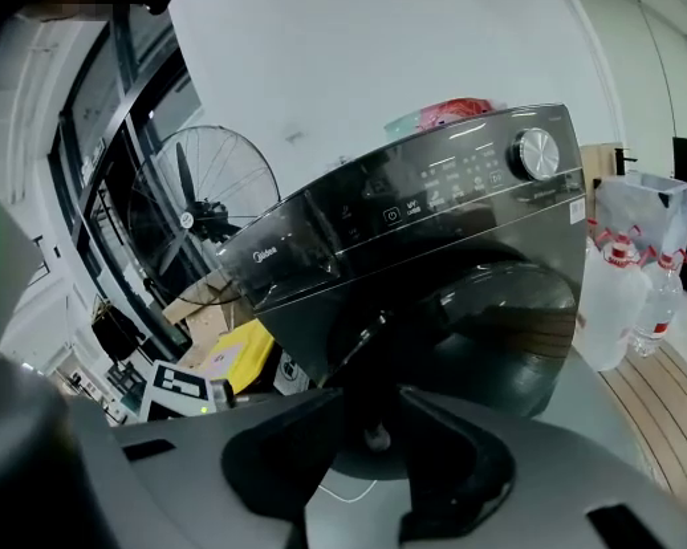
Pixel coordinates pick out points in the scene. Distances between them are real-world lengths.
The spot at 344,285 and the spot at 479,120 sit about 26.6 cm from each other.
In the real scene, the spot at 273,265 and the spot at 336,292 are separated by 10.1 cm, point to point.
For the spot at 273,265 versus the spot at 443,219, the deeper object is the spot at 273,265.
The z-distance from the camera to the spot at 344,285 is 27.8 cm.
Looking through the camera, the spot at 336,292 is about 28.7 cm away.
